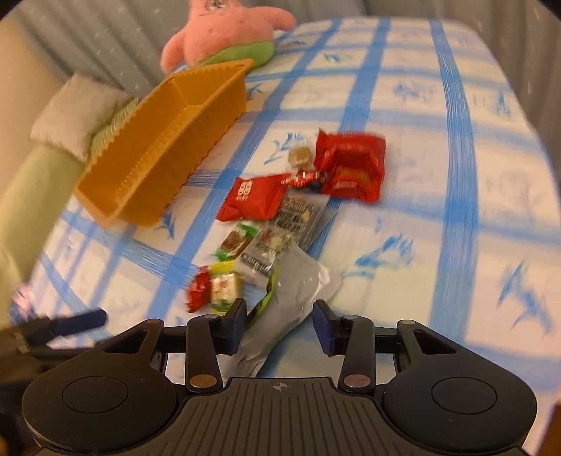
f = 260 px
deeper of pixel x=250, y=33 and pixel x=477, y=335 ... pixel x=250, y=33
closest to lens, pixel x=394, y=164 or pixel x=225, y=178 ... pixel x=394, y=164
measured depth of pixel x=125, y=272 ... 26.9 cm
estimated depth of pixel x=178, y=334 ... 8.6 cm
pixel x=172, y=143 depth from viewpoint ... 23.9 cm
